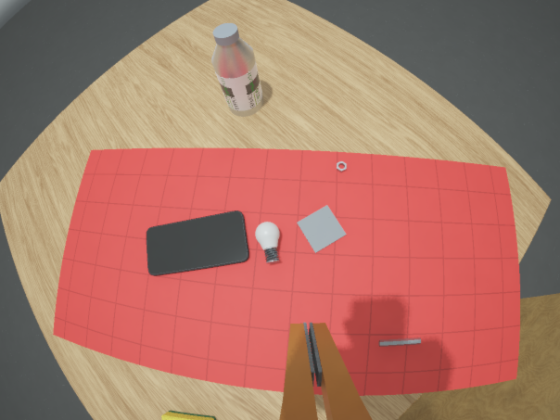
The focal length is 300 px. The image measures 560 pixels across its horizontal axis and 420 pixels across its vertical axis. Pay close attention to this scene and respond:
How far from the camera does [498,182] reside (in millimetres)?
375

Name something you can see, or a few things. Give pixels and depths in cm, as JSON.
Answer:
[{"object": "tile", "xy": [321, 228], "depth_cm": 37.6}, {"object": "nut", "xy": [343, 164], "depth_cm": 40.0}, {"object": "phone", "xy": [197, 244], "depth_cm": 37.9}, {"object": "bulb", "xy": [268, 240], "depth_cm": 35.5}, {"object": "bottle", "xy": [236, 71], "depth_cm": 35.1}]

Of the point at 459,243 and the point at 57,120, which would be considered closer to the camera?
the point at 459,243

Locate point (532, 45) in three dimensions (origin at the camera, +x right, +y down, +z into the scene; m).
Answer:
(1.670, -1.082, 1.306)

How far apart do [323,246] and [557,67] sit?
7.238ft

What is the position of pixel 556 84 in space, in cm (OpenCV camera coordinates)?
(169.5, -76.2, 119.8)

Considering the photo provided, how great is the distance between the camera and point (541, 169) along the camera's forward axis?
105.1 centimetres

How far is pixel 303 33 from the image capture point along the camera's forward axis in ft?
1.62

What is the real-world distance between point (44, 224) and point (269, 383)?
44.7 centimetres

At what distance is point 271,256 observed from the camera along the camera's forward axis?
1.154 ft

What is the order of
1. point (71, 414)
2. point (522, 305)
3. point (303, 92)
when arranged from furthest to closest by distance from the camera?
point (71, 414) → point (522, 305) → point (303, 92)

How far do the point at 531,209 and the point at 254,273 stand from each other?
42.7 centimetres

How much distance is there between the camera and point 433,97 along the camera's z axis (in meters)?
0.43

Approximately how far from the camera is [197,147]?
43.4 cm

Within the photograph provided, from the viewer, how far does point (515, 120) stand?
3.745 ft

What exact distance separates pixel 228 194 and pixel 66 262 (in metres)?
0.29

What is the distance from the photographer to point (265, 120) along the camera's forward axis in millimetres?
438
